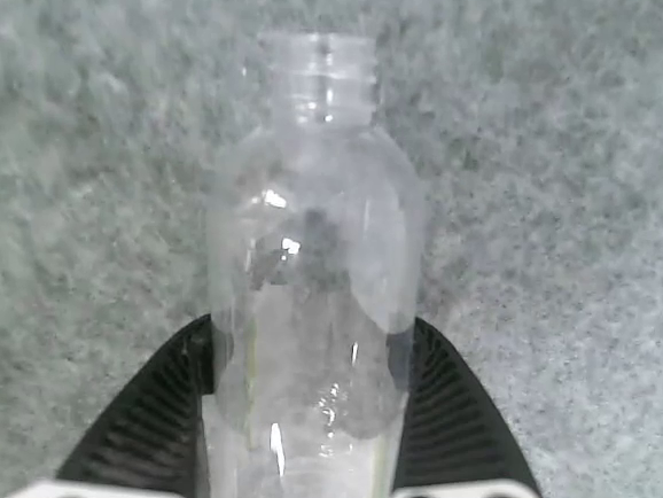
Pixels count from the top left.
| extra depth of point <652, 428> over point <140, 231> (metres) | 0.039 |
| extra depth of point <563, 397> over point <400, 59> (metres) | 0.038 |
| camera range to point <9, 160> (metres) | 0.110 |
